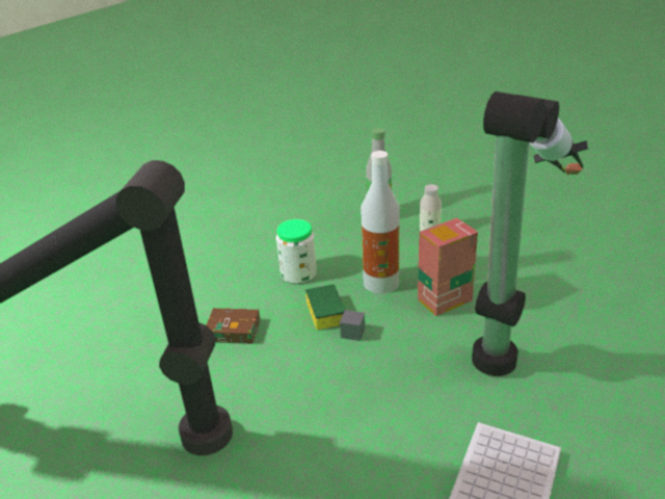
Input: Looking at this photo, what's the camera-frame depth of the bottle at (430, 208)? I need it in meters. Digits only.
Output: 1.51
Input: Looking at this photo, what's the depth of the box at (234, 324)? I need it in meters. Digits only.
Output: 1.28
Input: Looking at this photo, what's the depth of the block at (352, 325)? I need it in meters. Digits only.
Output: 1.25
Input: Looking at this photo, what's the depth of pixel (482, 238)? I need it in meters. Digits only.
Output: 1.54
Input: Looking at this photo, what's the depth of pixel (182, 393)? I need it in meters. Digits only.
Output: 1.01
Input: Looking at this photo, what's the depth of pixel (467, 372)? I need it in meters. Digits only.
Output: 1.18
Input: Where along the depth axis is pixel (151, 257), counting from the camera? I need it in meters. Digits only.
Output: 0.87
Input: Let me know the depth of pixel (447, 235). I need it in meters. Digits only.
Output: 1.25
